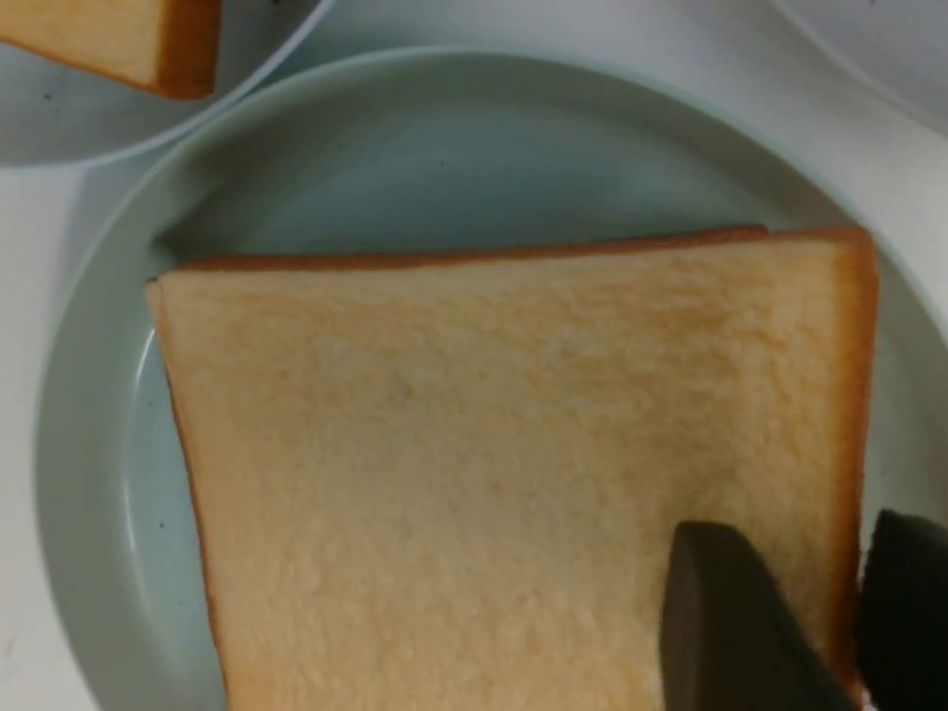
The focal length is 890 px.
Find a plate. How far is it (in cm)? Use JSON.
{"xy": [97, 443], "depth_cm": 20.5}
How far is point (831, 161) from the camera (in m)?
0.155
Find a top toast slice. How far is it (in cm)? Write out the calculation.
Location: (456, 443)
Edge pixels: (193, 498), (863, 459)
Size in the image = sqrt((863 - 193)^2 + (498 - 459)^2) = 671 px
True size ≈ 10.4 cm
Distance from the camera = focal length * true size / size in the image = 890 * 10.4 / 671 = 13.8 cm
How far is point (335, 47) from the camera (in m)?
0.173
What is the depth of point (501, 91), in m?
0.158
